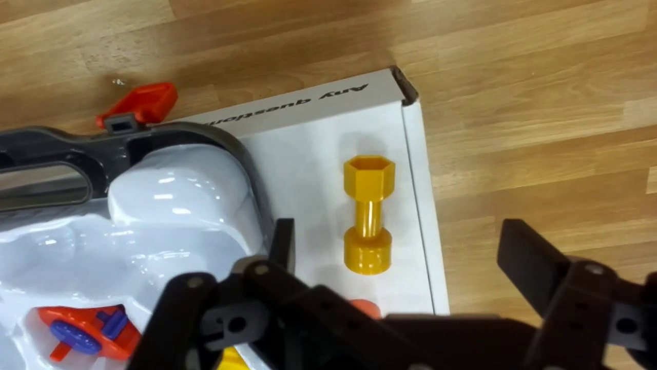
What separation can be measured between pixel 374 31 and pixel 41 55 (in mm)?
289

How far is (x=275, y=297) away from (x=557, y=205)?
1.182 ft

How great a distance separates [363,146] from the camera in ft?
0.732

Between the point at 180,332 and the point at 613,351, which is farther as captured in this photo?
the point at 613,351

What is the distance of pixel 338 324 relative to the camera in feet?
0.279

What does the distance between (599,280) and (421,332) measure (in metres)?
0.060

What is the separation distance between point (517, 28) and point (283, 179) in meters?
0.227

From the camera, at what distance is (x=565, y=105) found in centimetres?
32.7

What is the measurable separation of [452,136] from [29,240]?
0.323m

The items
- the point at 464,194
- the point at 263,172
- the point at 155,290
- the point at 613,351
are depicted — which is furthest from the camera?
the point at 613,351

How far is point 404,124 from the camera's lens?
216 millimetres

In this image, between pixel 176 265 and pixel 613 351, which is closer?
pixel 176 265

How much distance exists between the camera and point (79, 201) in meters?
0.207

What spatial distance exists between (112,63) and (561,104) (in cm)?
39.1

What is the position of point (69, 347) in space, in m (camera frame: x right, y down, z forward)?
(-0.175, 0.108, 0.254)

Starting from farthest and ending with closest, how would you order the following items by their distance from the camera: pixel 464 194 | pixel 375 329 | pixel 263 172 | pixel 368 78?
pixel 464 194, pixel 368 78, pixel 263 172, pixel 375 329

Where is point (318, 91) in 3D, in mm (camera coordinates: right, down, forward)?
(-8, -76, 301)

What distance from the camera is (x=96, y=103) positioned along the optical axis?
345 millimetres

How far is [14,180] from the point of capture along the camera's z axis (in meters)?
0.231

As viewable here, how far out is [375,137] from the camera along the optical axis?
0.723 ft

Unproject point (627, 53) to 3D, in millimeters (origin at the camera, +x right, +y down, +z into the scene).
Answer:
(244, -109, 308)

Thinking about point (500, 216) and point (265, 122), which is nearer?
point (265, 122)

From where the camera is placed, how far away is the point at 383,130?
0.716 feet
